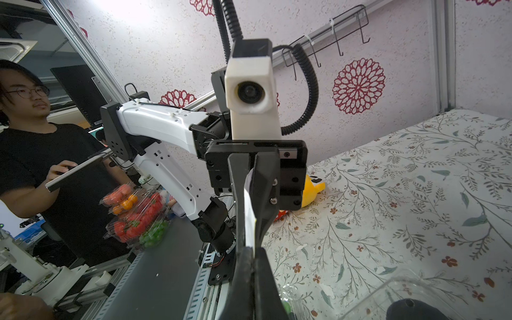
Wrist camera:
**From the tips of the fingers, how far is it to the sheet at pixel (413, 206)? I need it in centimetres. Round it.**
Estimated at 44 centimeters.

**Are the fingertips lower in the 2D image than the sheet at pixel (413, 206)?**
Yes.

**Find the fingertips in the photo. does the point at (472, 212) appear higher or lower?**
In the photo, the point at (472, 212) appears higher than the fingertips.

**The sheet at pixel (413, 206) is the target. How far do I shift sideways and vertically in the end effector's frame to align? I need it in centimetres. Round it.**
Move the gripper 34 centimeters right and 17 centimeters down.

